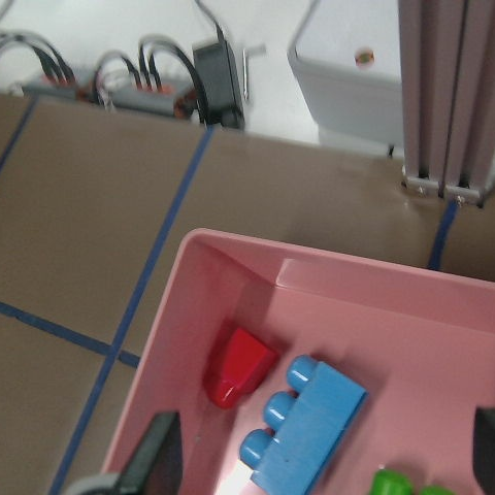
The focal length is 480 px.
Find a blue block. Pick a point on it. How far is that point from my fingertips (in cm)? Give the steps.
Where the fingertips would meet: at (325, 423), depth ≈ 16.0 cm
Blue block: at (310, 422), depth ≈ 33.5 cm
Ahead = object depth - fingertip depth = 33.5 - 16.0 = 17.5 cm
Right of the fingertips ≈ 0.2 cm
Down from the fingertips ≈ 6.5 cm
Distance = √(ahead² + right² + down²) = √(17.5² + 0.2² + 6.5²) = 18.7 cm
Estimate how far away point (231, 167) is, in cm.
46.6
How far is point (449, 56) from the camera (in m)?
0.248
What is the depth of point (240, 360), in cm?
37.8
